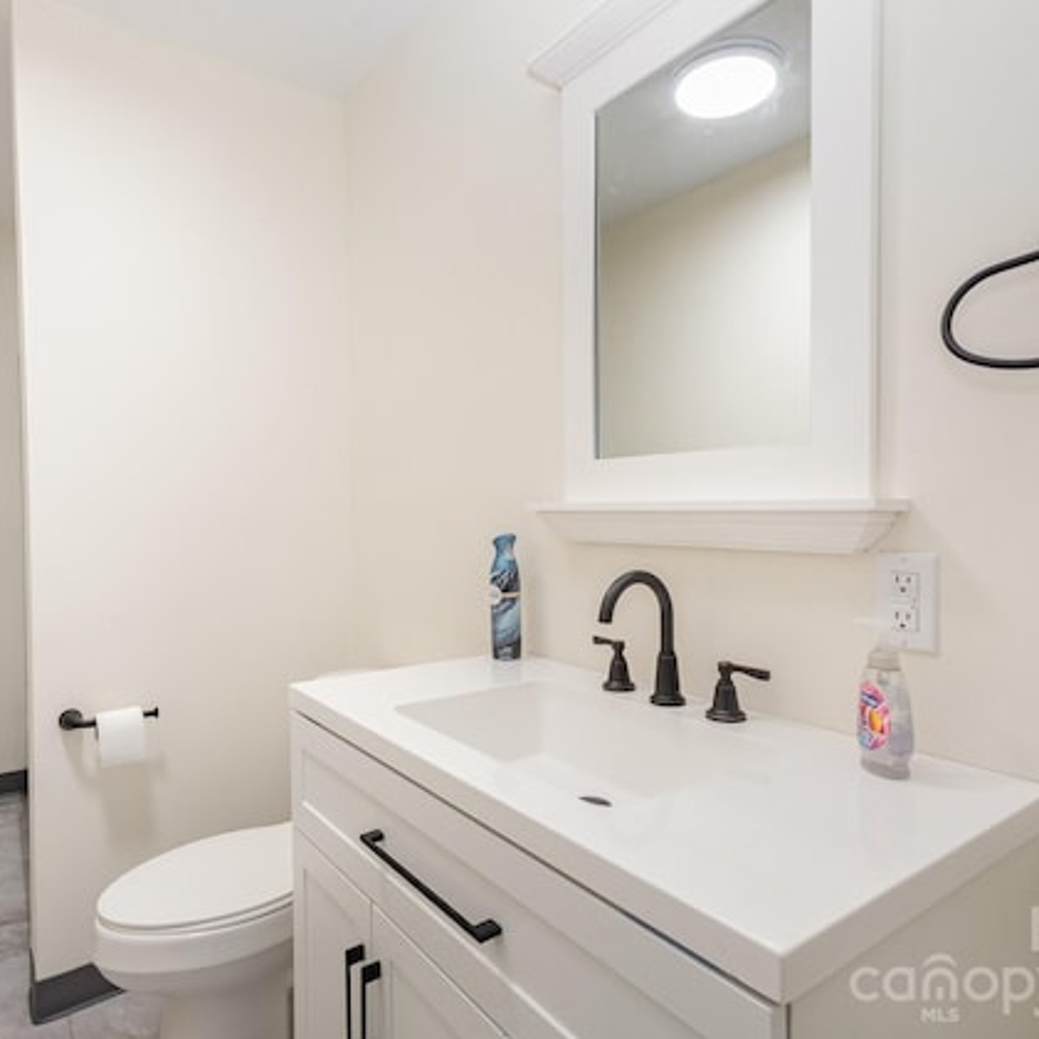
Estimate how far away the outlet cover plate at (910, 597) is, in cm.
94.0
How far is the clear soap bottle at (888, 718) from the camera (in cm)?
85.4
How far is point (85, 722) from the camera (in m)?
1.790
